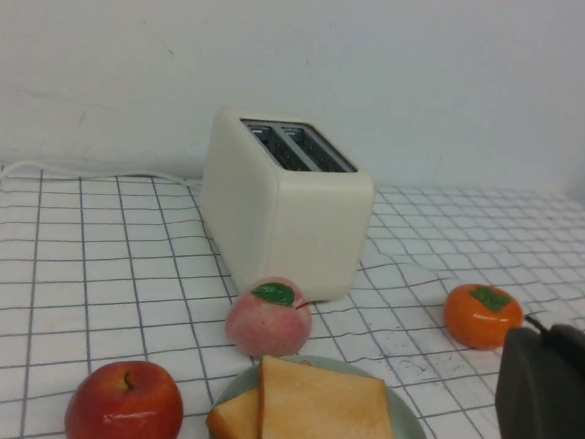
Tell me how far into the scene the spot at pixel (72,260) sits, measured from the camera. Measure in mm. A rough figure will do. Digits only.
=> 612
Tell me how far into the scene the spot at pixel (228,159) sits, measured from the camera. Measure in mm. A rough figure will do. Digits only.
=> 604
Tell me how far into the scene the spot at pixel (120,269) sits, measured from the camera. Measure in mm. A rough figure will do. Digits only.
=> 613
Tell me how far into the scene the spot at pixel (308,390) sits, measured from the camera. Measure in mm. A rough figure will do. Digits only.
=> 453
Tell me how far into the scene the spot at pixel (197,303) sits, measured from the camera. Measure in mm. A rough figure will do. Digits only.
=> 585
Tell me how far into the scene the spot at pixel (11,157) sits, measured from the camera. Measure in mm. A rough figure will do. Digits only.
=> 769
